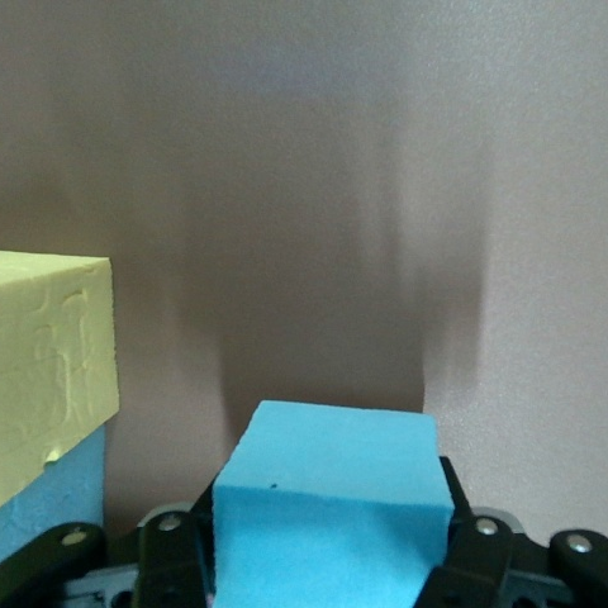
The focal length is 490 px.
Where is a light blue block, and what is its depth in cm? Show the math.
Location: (335, 507)
Edge pixels: (214, 504), (451, 504)
Size in pixels = 451 - 214 = 237 px
Actual size: about 5.7 cm
Depth = focal length * actual size / size in pixels = 490 * 5.7 / 237 = 11.8 cm
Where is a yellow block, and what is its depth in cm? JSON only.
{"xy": [39, 367], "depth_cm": 14.0}
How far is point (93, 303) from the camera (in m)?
0.163
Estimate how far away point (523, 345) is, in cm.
17.4
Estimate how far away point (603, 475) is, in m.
0.185
